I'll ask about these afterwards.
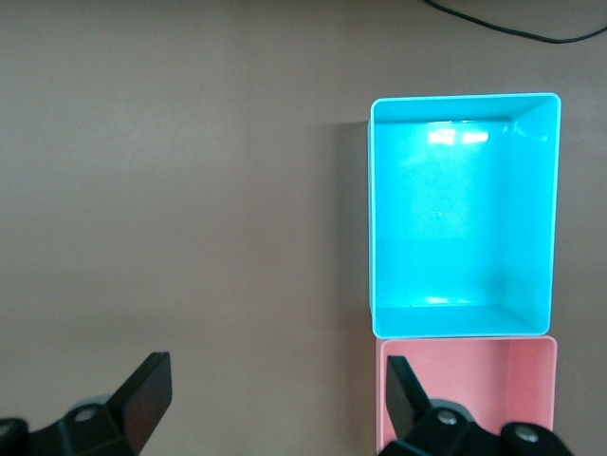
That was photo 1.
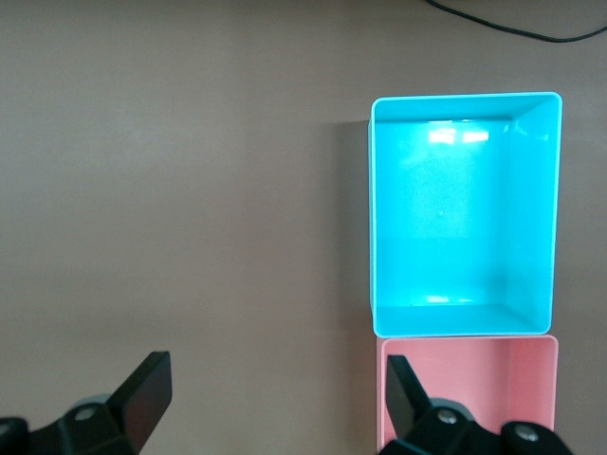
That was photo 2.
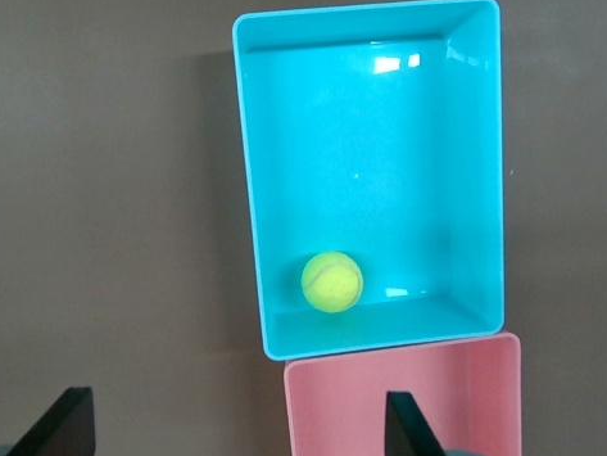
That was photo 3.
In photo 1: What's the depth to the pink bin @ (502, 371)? 597 millimeters
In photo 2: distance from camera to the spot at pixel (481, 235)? 574 millimeters
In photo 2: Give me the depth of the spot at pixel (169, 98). 571 millimeters
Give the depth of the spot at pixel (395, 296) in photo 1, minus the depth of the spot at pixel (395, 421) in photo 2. 457 millimeters
